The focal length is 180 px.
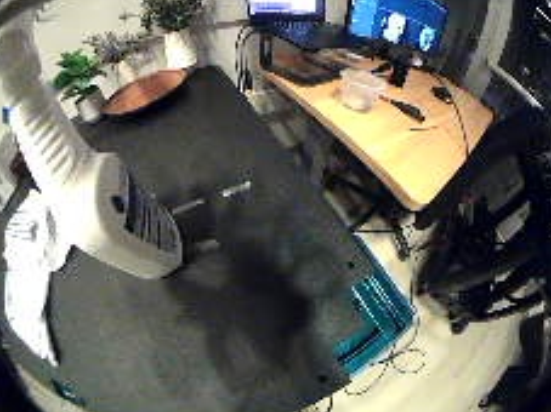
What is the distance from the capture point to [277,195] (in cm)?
25.1

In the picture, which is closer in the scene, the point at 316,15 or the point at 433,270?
the point at 316,15

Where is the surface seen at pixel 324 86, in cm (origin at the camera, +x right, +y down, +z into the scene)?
(14.5, -35.0, 45.5)

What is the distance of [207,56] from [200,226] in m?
0.690

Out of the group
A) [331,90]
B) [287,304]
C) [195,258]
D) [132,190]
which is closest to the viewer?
[132,190]

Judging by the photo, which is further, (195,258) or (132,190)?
(195,258)

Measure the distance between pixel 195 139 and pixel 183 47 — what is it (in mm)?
382

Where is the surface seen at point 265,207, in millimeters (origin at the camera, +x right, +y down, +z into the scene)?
(-13, 2, 241)

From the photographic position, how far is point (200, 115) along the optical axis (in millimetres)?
354

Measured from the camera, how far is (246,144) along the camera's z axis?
0.303 metres

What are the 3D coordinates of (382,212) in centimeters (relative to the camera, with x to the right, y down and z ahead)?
(64.4, 5.3, 101.3)

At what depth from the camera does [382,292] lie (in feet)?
0.620

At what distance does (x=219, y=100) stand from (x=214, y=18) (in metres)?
0.420

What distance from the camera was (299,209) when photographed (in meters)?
0.239

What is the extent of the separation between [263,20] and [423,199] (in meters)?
0.645

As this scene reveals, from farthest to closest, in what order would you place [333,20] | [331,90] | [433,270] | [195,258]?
[433,270]
[333,20]
[331,90]
[195,258]

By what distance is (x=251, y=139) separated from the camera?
309mm

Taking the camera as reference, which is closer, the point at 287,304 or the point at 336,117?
the point at 287,304

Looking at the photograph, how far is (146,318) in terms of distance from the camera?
0.164m

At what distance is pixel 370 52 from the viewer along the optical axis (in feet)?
2.150

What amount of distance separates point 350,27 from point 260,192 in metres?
0.820

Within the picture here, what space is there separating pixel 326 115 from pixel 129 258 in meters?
0.420

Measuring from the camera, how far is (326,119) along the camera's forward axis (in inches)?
14.50
